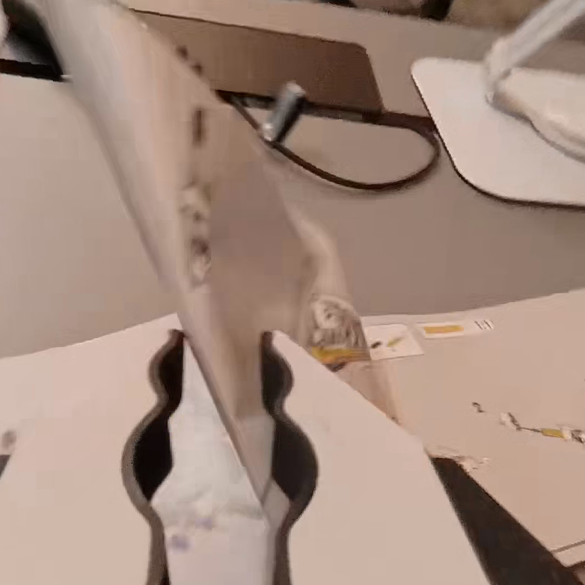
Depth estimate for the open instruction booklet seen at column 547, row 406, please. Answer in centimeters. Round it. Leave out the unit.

28

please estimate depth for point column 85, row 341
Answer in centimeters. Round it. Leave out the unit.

25

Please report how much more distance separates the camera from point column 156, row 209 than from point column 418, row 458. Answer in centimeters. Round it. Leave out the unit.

4

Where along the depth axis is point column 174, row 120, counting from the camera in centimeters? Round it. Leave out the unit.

14

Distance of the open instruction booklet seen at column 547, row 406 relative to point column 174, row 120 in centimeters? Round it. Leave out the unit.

22

